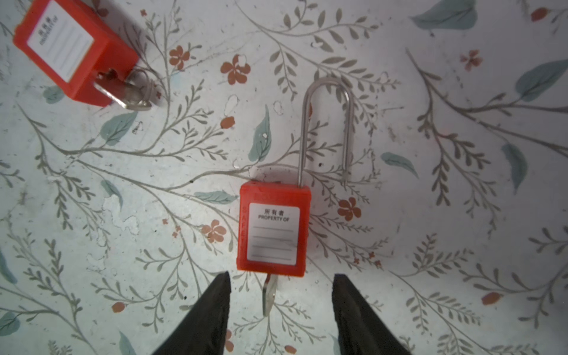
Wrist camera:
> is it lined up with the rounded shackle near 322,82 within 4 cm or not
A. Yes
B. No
B
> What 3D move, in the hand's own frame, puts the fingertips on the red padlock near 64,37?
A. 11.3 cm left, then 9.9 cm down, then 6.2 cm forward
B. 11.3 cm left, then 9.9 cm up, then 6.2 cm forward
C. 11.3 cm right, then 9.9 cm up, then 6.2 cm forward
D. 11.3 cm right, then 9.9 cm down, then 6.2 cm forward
B
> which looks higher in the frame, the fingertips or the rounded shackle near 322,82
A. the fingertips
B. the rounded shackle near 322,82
B
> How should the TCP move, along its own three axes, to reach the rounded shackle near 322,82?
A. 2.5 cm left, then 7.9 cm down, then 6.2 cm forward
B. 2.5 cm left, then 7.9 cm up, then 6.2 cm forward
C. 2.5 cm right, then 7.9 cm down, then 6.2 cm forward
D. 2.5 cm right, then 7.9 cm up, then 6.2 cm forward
D
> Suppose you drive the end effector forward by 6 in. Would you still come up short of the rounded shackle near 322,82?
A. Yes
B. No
B
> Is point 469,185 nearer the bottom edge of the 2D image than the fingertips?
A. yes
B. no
B
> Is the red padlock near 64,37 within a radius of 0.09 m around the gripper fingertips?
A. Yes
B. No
B
